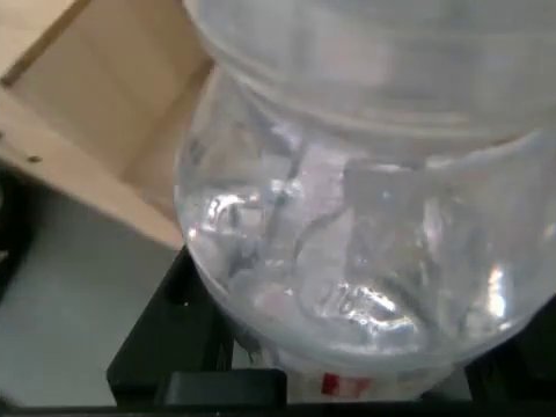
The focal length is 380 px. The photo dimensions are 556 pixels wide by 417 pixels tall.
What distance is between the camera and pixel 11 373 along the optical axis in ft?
4.36

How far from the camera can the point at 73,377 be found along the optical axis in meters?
1.24

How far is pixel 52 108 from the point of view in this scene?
2.096 ft

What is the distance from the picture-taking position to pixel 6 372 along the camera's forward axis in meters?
1.33
